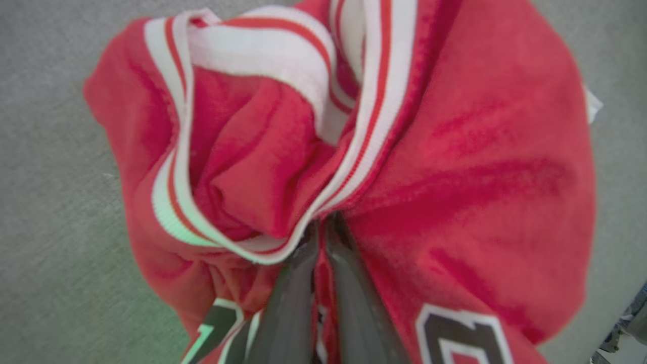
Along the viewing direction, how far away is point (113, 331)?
0.110 m

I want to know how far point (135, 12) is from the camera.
0.125 m

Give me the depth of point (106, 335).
0.109 m

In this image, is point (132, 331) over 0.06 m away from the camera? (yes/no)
yes

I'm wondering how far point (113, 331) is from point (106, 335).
0.004 m

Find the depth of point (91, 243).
0.113 m

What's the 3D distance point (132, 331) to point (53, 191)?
0.077 m

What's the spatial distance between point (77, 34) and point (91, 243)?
0.103 m

